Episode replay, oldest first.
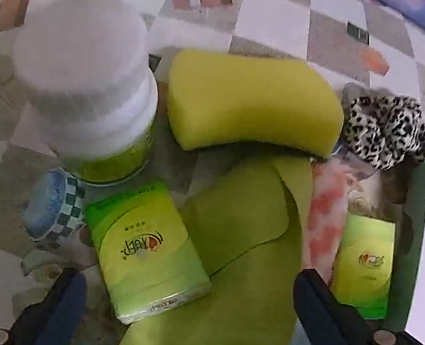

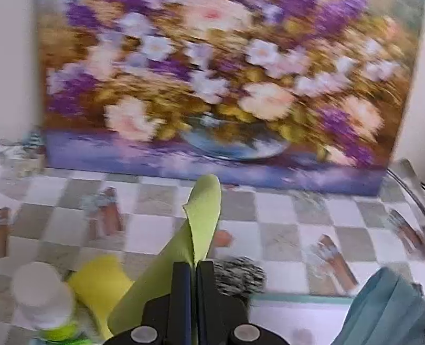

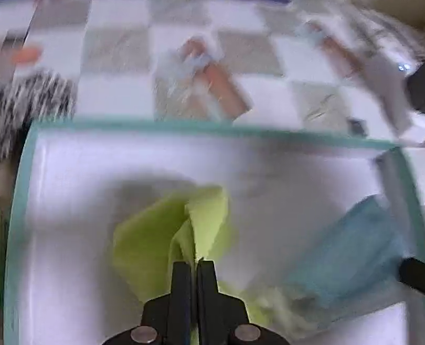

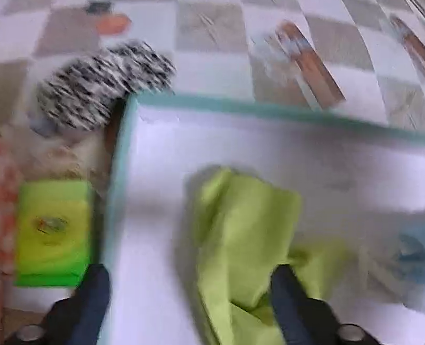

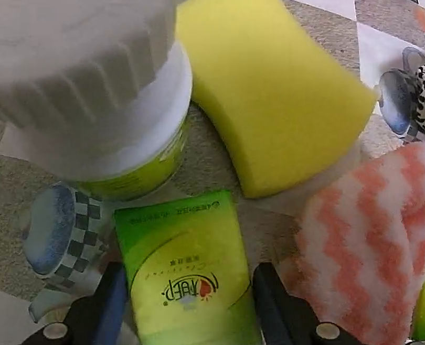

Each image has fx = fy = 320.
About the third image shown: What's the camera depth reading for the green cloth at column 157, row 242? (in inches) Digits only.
6.4

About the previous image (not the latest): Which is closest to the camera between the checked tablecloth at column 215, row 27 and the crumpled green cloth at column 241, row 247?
crumpled green cloth

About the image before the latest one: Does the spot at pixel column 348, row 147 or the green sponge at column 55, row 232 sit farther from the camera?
spot at pixel column 348, row 147

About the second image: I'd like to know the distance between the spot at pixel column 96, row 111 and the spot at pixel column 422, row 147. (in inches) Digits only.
25.0

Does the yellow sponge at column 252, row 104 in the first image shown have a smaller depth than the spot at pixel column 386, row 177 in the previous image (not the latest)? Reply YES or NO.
YES.

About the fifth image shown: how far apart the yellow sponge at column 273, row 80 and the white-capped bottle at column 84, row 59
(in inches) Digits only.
3.8

